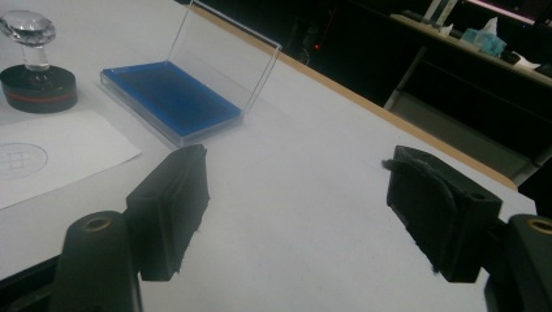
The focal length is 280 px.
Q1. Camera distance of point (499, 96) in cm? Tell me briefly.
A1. Somewhere near 136.5 cm.

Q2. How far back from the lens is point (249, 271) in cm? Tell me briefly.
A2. 18.8 cm from the camera.

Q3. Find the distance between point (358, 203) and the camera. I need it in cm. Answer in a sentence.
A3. The camera is 27.5 cm from point (358, 203).

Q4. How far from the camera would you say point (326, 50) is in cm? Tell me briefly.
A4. 187.7 cm or so.

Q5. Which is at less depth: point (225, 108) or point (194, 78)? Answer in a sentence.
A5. That would be point (225, 108).

